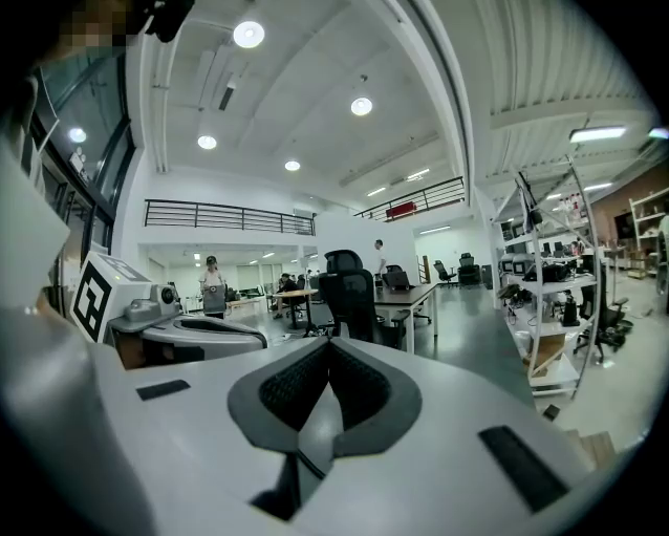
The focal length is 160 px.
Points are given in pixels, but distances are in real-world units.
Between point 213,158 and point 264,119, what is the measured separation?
7.388 ft

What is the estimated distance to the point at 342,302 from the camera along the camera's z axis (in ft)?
3.834

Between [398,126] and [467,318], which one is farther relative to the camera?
[398,126]

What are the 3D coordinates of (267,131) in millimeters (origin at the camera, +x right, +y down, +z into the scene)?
(-2350, -4835, 4261)

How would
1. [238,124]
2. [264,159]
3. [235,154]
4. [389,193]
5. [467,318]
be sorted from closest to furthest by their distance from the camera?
[467,318] → [238,124] → [235,154] → [264,159] → [389,193]

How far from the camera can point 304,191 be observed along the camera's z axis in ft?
22.319

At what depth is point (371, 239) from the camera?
16.816 feet

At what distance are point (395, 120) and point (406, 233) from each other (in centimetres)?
440.2

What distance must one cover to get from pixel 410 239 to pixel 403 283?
9.175ft

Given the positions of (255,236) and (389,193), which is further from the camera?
(389,193)

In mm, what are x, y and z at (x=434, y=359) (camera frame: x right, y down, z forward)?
(1127, 1036, 1497)

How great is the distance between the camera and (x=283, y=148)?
17.171ft

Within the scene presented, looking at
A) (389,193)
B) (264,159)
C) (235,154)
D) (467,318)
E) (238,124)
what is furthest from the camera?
(389,193)

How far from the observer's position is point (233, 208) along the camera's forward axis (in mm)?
4711

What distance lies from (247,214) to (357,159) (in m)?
5.451

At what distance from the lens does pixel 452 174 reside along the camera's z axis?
6715 millimetres

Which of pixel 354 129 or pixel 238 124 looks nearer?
pixel 238 124

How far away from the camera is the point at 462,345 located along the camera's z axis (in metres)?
1.580

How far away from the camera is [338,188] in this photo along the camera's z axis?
8406mm

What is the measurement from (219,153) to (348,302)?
22.020 feet

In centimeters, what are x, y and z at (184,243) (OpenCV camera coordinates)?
(-443.8, -66.6, 356.3)

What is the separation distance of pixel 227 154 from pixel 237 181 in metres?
1.125

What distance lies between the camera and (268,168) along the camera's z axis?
555.0cm
